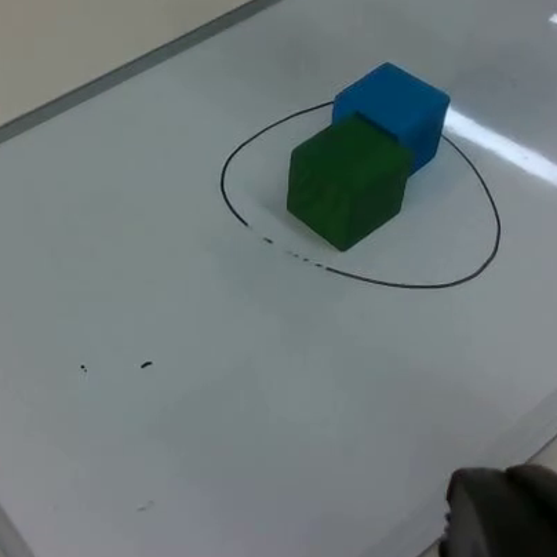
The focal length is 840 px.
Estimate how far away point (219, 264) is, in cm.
50.7
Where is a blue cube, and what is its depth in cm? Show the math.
Location: (392, 99)
Edge pixels: (352, 84), (438, 139)
Size in the image = √((438 − 352)² + (139 − 84)²) = 102 px
Physical size ≈ 6.4 cm
Distance from the camera = focal length × physical size / size in the image = 840 × 6.4 / 102 = 52.7 cm
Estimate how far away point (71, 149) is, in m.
0.58
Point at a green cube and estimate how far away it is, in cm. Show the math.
Location: (349, 173)
Edge pixels: (310, 228), (383, 133)
Size in the image = √((383 − 310)² + (228 − 133)²) = 120 px
Physical size ≈ 6.8 cm
Distance from the camera = focal length × physical size / size in the image = 840 × 6.8 / 120 = 47.6 cm
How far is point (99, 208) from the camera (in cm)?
54.3
